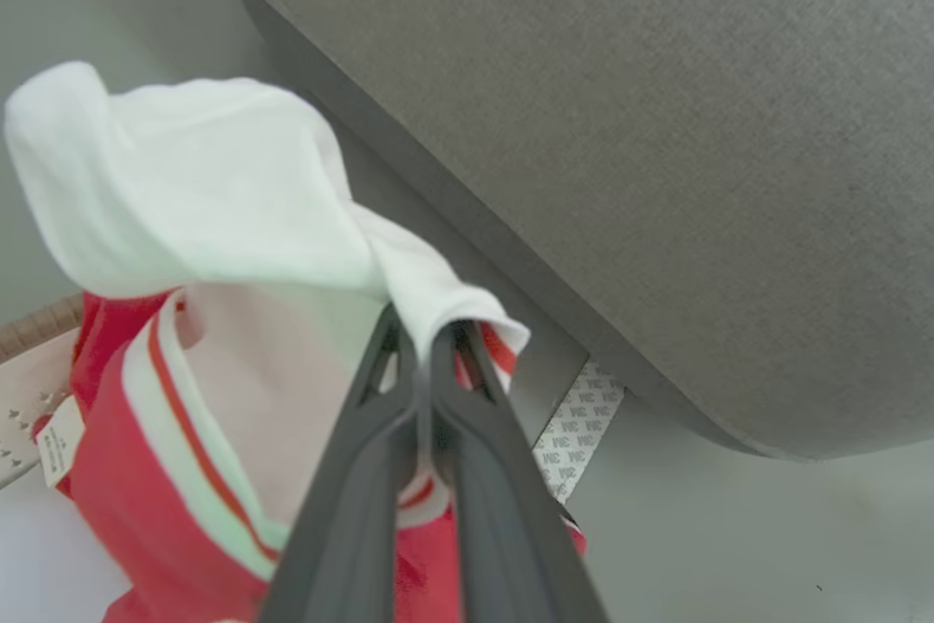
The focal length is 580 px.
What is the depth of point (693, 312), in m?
0.316
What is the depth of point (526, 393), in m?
0.442
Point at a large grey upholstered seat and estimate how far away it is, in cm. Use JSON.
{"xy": [748, 58], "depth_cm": 23.4}
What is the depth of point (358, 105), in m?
0.390
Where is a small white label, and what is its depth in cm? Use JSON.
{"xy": [60, 436], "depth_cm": 22.4}
